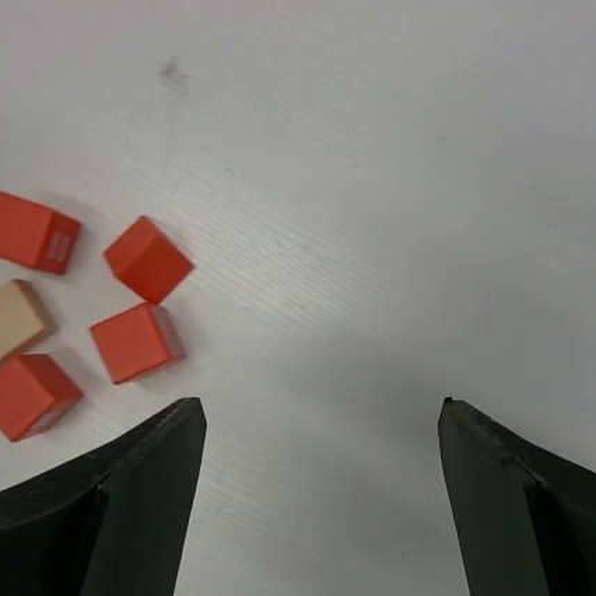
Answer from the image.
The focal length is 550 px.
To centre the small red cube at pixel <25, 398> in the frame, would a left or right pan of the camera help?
left
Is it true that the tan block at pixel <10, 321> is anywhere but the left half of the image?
no
